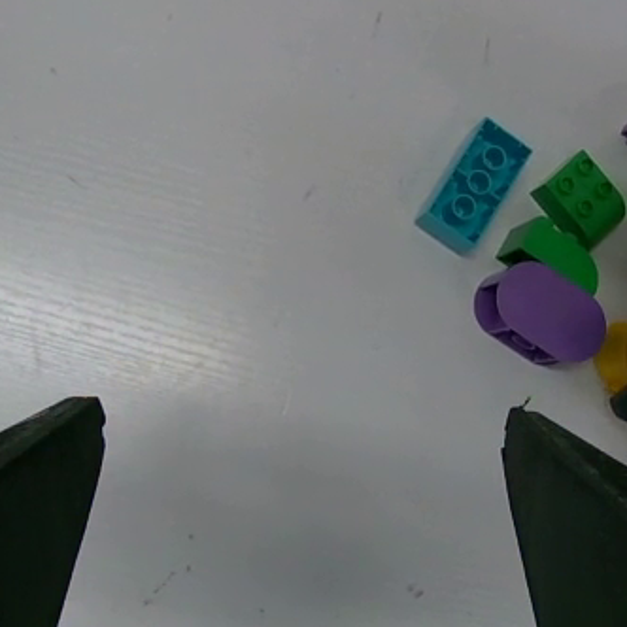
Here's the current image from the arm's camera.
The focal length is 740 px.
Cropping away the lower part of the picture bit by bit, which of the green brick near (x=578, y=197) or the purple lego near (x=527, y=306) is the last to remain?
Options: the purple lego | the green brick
the green brick

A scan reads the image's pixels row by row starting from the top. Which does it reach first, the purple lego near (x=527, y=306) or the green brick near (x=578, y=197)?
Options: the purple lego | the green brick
the green brick

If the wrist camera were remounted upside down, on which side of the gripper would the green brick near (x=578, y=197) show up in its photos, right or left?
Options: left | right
left

